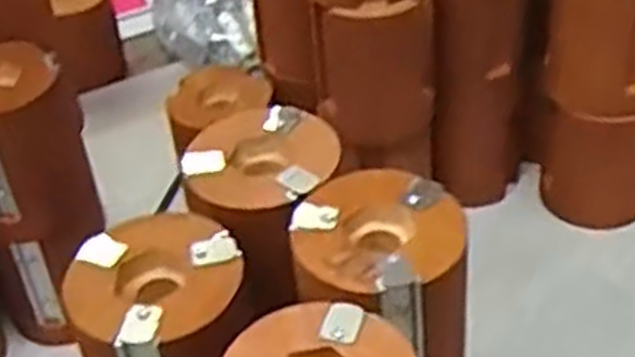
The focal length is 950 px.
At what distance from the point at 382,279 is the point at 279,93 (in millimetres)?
318

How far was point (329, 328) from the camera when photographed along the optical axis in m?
0.388

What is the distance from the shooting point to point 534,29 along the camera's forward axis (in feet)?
2.168

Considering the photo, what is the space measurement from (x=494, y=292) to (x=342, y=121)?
157 millimetres

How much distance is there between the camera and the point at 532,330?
64.2 cm

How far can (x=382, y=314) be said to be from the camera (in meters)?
0.410

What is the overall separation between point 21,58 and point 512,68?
33.9 centimetres

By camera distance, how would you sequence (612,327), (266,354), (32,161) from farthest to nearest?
(612,327), (32,161), (266,354)

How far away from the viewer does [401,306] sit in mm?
414

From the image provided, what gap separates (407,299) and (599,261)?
1.043ft

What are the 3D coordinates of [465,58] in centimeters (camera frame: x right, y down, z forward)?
(10.1, -8.2, 64.6)

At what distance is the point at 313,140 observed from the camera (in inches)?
18.71

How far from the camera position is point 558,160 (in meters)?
0.697

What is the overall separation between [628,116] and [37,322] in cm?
42.5

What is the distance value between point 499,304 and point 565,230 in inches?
3.72

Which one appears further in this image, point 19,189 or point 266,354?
point 19,189

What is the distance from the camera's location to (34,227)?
0.603 meters

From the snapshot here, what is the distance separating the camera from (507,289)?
665 millimetres

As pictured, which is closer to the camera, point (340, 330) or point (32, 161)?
point (340, 330)

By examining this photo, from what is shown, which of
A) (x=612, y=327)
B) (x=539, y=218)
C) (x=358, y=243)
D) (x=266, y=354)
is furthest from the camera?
(x=539, y=218)

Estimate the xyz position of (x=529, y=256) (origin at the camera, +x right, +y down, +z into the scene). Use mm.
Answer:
(152, 55, 688)

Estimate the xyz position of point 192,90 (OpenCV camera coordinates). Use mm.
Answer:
(-94, -66, 708)

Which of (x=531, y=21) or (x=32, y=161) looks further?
(x=531, y=21)
